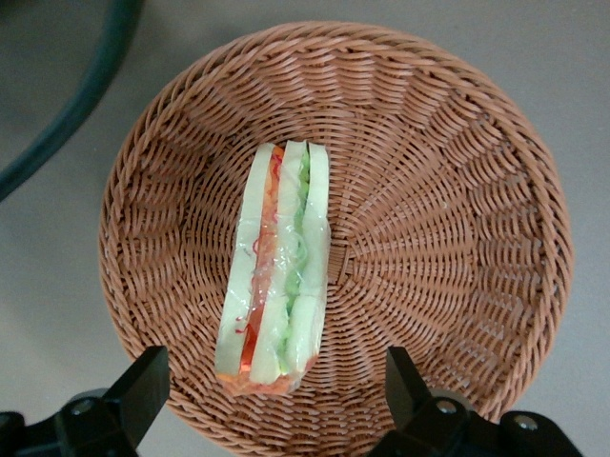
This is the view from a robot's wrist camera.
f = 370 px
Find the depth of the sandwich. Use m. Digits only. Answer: 0.188
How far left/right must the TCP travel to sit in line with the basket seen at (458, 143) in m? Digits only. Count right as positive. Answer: 0.108
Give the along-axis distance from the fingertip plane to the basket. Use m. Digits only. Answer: 0.086
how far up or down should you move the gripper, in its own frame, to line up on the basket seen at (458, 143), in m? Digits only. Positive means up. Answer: 0.096
